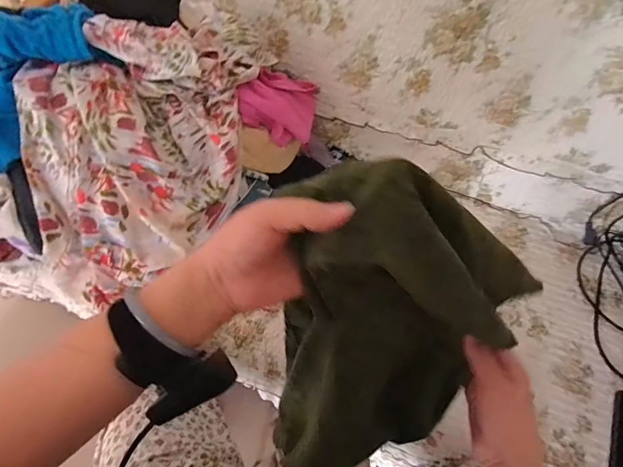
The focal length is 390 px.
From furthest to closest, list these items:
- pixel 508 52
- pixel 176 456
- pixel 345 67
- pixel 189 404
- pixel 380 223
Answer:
pixel 345 67 → pixel 508 52 → pixel 176 456 → pixel 189 404 → pixel 380 223

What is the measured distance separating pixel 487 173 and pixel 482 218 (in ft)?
0.341

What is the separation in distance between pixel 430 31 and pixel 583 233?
1.771 feet

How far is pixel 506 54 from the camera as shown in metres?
0.680

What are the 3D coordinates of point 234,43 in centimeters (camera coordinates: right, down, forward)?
(-13.3, -32.7, 67.8)

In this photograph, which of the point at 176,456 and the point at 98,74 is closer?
the point at 176,456

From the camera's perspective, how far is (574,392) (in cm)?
67.9

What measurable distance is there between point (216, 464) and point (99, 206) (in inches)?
16.39

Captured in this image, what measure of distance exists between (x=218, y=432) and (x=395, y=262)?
428 mm

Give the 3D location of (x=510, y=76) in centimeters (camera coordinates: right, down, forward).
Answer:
(35.5, -27.9, 69.6)

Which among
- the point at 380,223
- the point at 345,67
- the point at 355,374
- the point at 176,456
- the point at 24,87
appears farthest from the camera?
the point at 345,67

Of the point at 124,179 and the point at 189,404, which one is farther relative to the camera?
the point at 124,179

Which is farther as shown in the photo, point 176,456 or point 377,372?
point 176,456

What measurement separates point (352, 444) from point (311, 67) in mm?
666

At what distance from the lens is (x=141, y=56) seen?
612mm

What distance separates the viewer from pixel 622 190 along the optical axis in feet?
2.422

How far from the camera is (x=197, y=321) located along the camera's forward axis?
11.20 inches

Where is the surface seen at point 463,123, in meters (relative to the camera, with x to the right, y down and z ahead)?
(0.300, -0.217, 0.770)

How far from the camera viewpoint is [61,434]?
27.9cm

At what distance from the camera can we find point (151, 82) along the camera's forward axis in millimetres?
622

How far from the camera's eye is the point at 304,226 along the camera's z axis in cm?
25.0

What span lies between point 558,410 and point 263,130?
2.371 feet

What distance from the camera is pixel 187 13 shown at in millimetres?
775
